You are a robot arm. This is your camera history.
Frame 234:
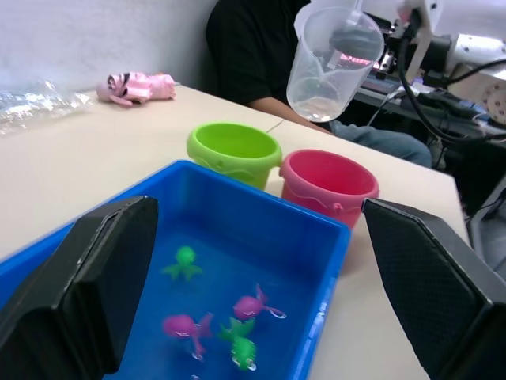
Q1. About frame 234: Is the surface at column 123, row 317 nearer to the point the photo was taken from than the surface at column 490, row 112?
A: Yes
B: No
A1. A: Yes

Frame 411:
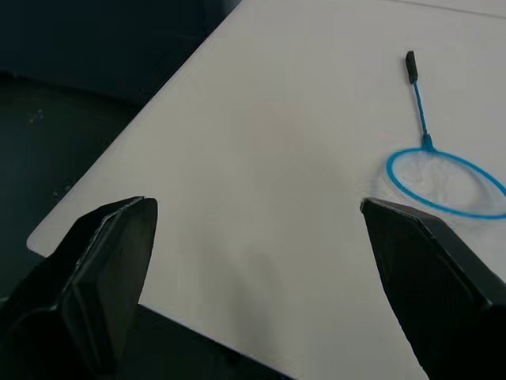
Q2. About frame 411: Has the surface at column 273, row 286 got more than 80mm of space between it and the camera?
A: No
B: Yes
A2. B: Yes

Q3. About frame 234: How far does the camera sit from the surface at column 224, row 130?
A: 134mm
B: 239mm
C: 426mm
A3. C: 426mm

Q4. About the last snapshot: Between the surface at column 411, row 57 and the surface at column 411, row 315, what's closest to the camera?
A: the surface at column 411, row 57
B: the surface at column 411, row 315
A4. B: the surface at column 411, row 315

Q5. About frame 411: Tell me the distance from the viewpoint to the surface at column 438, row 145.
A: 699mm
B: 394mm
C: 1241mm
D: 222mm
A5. D: 222mm

